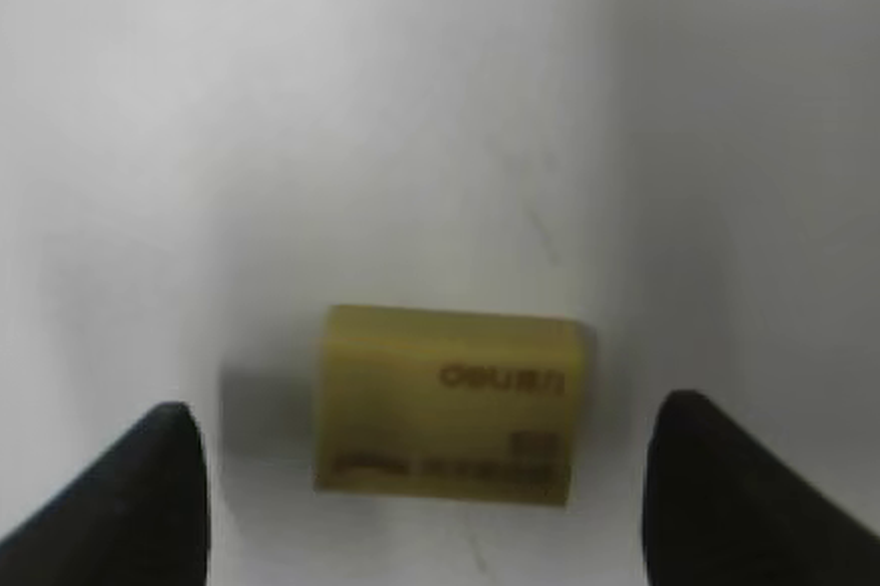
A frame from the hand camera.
range to the yellow eraser from gripper tips (m): 0.012
